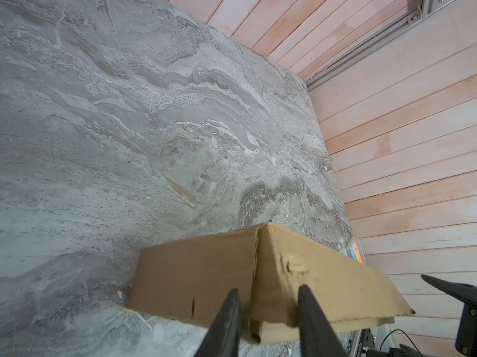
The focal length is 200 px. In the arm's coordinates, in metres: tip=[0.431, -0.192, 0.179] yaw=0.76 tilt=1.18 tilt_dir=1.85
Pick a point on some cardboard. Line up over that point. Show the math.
Cardboard: pixel (263, 259)
Going straight down, the gripper lands at: (266, 299)
Offset right in the picture ≈ -0.005 m
Offset up in the picture ≈ 0.015 m
Picture right, in the arm's axes = (cos(yaw), sin(yaw)) = (cos(0.76), sin(0.76)) = (0.725, 0.689)
Picture up, in the arm's axes = (-sin(yaw), cos(yaw)) = (-0.689, 0.725)
Move = offset right × picture right + offset up × picture up = -0.005 × (0.725, 0.689) + 0.015 × (-0.689, 0.725) = (-0.014, 0.007) m
Goal = tip + move = (0.431, -0.192) + (-0.014, 0.007) = (0.417, -0.185) m
Length of the move = √((-0.014)² + 0.007²) = 0.016 m
Already lined up (within 0.02 m)? 0.016 < 0.02, so yes
